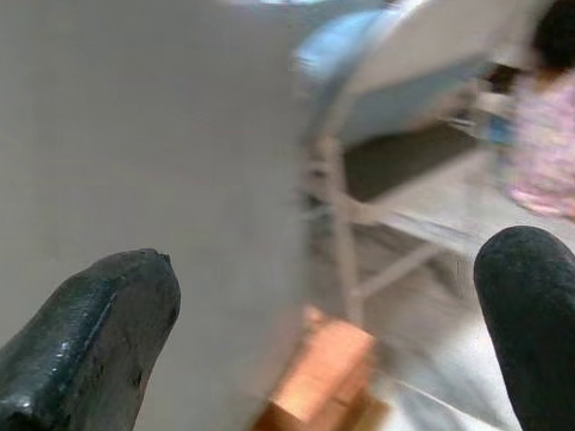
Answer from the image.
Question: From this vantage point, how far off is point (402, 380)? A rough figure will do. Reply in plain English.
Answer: Along the camera's viewing axis, point (402, 380) is 0.97 m out.

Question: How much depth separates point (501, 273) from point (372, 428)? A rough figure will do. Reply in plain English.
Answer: The range offset of point (372, 428) beyond point (501, 273) is 0.79 m.

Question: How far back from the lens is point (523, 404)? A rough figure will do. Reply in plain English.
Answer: The estimated depth of point (523, 404) from the camera is 0.08 m.

